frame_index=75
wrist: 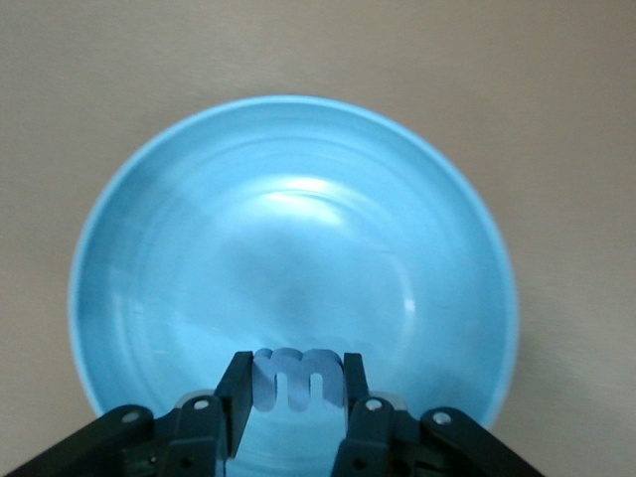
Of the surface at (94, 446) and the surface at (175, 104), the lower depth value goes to the surface at (94, 446).
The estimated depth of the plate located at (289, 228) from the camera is 185 millimeters.
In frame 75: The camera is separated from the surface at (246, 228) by 186 millimeters.
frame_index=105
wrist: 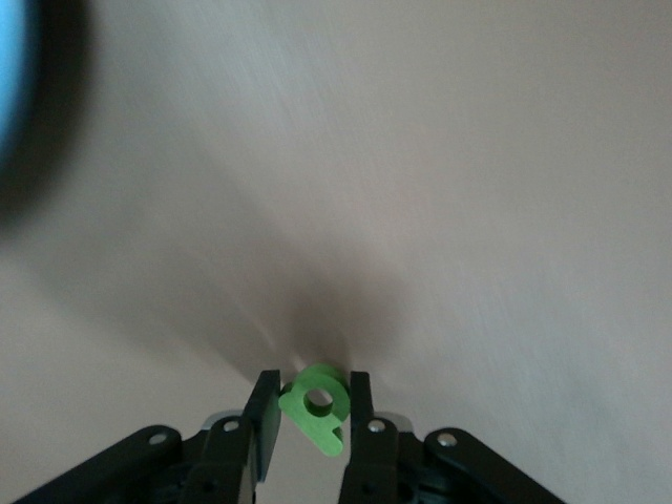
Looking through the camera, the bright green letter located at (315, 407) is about 161 millimeters away.
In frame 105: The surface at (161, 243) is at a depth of 163 millimeters.
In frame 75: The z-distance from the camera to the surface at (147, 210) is 181 millimeters.
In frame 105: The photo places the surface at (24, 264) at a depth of 166 millimeters.
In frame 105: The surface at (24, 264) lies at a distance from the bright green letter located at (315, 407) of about 133 millimeters.
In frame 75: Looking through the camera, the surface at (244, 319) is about 191 millimeters away.
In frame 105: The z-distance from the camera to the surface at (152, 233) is 162 millimeters.
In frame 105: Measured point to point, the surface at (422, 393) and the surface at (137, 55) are 174 millimeters apart.
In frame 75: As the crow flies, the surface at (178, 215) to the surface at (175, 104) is 56 millimeters.
